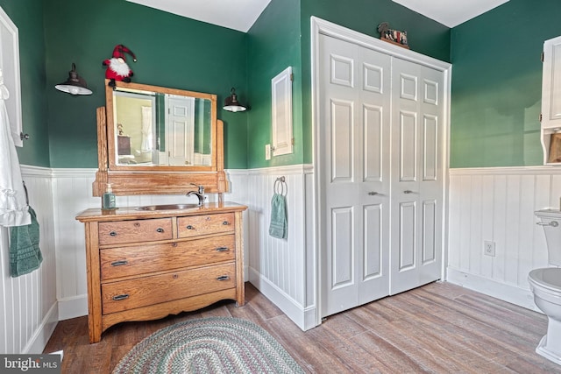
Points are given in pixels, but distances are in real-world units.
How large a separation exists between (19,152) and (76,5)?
1283mm

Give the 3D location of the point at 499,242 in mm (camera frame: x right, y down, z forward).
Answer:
(1878, 474, 2305)

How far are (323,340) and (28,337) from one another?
171 cm

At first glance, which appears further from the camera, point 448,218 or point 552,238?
point 448,218

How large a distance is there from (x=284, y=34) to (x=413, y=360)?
230 centimetres

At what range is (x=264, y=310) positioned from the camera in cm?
215

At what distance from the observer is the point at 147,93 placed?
2.20 metres

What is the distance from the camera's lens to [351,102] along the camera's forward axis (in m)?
2.03

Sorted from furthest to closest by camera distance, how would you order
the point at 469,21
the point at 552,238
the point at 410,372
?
the point at 469,21 → the point at 552,238 → the point at 410,372

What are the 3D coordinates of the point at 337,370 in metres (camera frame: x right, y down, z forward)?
(0.31, 1.01, 1.48)

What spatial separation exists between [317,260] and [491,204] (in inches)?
66.0

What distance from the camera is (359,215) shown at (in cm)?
212

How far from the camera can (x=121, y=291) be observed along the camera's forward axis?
1773 millimetres

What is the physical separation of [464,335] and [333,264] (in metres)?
0.94

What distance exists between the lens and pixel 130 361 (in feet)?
5.09

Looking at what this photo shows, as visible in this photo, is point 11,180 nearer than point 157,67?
Yes

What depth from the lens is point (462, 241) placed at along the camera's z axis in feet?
8.46

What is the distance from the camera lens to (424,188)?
2508 millimetres

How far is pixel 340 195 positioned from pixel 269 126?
84 cm

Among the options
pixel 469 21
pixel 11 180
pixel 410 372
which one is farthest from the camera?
pixel 469 21

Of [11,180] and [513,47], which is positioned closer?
[11,180]

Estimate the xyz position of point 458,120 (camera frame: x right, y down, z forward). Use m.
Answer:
(1.70, -0.64, 2.57)

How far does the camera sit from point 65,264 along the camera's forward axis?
6.64ft
